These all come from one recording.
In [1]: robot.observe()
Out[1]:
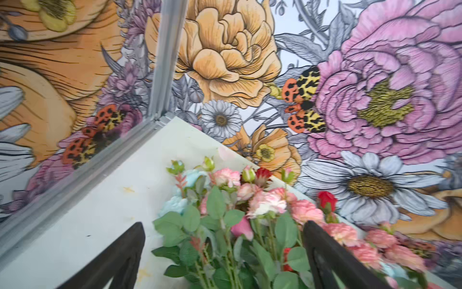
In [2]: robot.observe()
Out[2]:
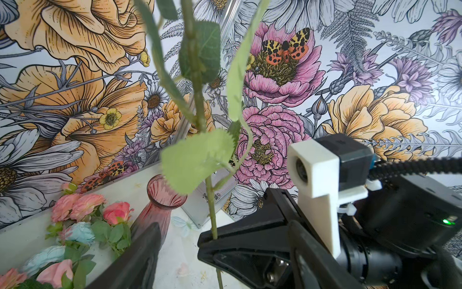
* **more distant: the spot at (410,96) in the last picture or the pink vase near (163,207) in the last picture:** spot at (410,96) in the last picture
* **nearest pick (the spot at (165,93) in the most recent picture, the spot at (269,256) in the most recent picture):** spot at (269,256) in the most recent picture
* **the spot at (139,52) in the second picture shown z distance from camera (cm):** 42.8
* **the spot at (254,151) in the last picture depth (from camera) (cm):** 69.5
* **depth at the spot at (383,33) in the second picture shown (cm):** 46.4
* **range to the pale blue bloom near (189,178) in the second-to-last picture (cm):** 31.2
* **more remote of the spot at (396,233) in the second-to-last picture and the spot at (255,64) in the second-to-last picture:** spot at (396,233) in the second-to-last picture
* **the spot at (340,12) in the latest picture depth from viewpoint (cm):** 49.2
